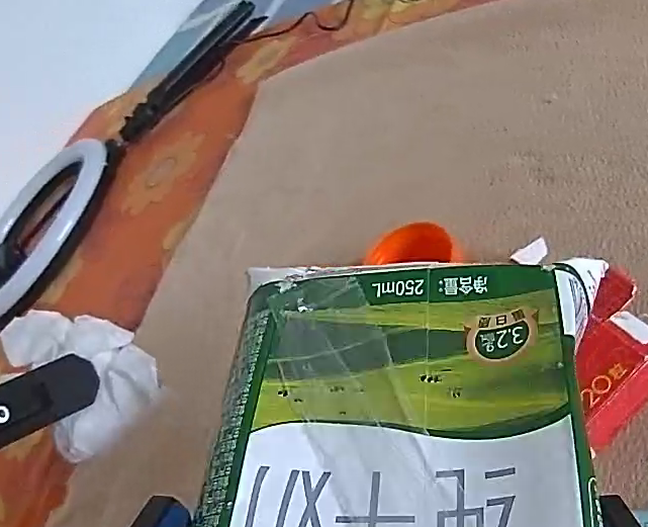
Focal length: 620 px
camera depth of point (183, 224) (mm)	472
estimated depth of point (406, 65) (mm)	409
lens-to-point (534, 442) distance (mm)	98
